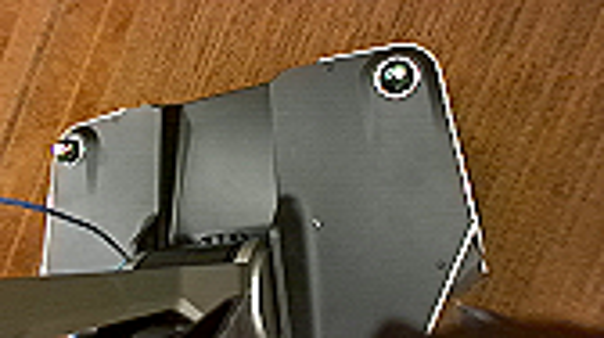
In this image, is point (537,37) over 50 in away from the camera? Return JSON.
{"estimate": false}
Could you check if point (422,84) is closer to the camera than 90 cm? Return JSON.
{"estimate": true}
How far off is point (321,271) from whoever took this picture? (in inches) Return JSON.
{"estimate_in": 15.2}
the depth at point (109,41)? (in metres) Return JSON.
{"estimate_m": 0.889}
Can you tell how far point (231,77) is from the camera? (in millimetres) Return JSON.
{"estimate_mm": 766}
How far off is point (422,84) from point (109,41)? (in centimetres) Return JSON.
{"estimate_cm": 87.2}
